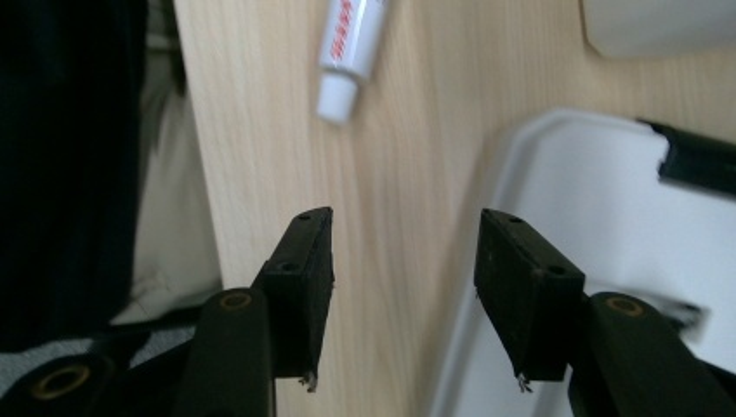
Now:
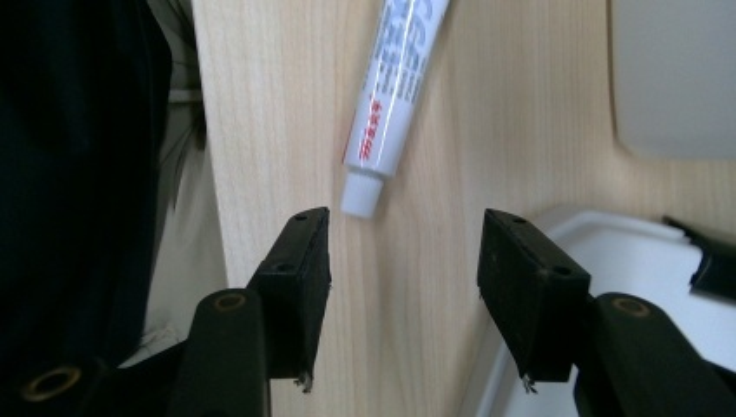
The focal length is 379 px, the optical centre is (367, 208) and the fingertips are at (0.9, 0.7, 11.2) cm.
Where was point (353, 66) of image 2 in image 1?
out of view
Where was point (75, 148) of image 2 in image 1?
[50, 80]
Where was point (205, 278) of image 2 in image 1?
[191, 220]
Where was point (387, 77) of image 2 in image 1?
out of view
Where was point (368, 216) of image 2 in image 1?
[345, 120]
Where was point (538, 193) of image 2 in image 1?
[512, 101]
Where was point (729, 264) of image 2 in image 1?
[694, 153]
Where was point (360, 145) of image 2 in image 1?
[333, 45]
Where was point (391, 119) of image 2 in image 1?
[363, 18]
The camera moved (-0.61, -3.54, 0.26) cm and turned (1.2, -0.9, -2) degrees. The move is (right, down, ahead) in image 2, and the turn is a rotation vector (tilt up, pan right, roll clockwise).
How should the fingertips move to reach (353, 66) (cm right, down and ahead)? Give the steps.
In image 1: out of view, so can't triangulate
Estimated depth ≈ 15.8 cm
Right of the camera = (x - centre x) * depth / focal length = (353 - 367) * 15.8 / 379 = -0.6 cm
Down from the camera = (y - centre y) * depth / focal length = (66 - 208) * 15.8 / 379 = -5.9 cm
From the fingertips = (right, down, depth) - fingertips = (-0.6, -5.9, 15.8) - (0.9, 0.7, 11.2) = (-1.5, -6.6, 4.6) cm
Between the fingers? no
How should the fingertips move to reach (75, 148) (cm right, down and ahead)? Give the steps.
In image 1: (50, 80)
Lens distortion: small
Without the rotation = (50, 80) rotated by (-1.2, 0.9, 2) degrees = (67, 80)
Disparity in y = 80 - 148 = -68 px
Pixels from centre = 80 - 208 = -128 px
Depth = (focal length * move down - pixels from centre * move ahead) / disparity = (379 * (-3.54) - (-128) * 0.26) / (-68) = (-1341.66 - (-33.28)) / (-68) = -1308.38 / (-68) = 19.2 cm
Right of the camera ≈ -15.0 cm
Down from the camera ≈ -3.1 cm
From the fingertips = (right, down, depth) - fingertips = (-15.0, -3.1, 19.2) - (0.9, 0.7, 11.2) = (-15.9, -3.8, 8.0) cm
Between the fingers? no
